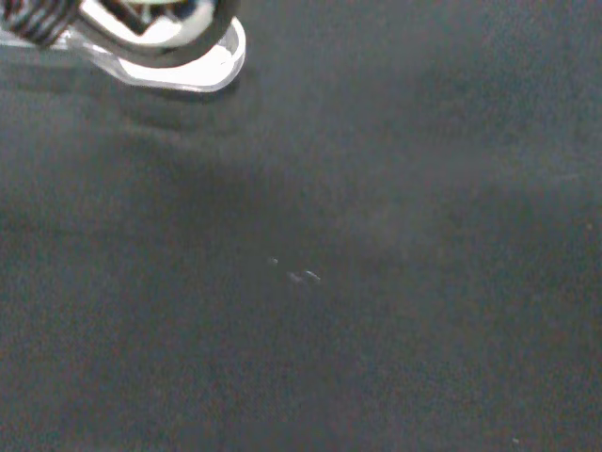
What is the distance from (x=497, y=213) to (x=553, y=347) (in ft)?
0.165

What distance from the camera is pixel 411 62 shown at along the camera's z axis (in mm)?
242

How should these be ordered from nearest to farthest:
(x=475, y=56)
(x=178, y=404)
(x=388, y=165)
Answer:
(x=178, y=404) → (x=388, y=165) → (x=475, y=56)

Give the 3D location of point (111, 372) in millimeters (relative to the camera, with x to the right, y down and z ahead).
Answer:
(-62, 47, 186)

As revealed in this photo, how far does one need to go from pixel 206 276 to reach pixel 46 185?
0.238ft

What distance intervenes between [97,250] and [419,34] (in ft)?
0.524

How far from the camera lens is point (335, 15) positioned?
0.837ft

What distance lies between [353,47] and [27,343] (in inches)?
6.69

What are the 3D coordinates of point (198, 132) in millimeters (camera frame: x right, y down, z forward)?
(-41, -38, 228)

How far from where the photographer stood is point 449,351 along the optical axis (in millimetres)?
188

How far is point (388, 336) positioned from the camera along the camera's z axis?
0.190 m

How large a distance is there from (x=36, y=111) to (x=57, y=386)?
0.113 m

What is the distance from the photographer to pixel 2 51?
247mm

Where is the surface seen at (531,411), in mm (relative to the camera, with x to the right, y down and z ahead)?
(70, 57, 179)

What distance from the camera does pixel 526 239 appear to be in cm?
20.5

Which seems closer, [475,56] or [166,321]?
[166,321]

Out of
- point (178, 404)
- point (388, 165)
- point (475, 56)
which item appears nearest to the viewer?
point (178, 404)

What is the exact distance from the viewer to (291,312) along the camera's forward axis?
19.4cm

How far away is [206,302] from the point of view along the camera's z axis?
0.196 metres

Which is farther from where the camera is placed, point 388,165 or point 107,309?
point 388,165

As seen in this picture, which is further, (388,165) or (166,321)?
(388,165)

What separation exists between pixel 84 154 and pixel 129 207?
0.102 feet

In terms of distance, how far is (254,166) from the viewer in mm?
220
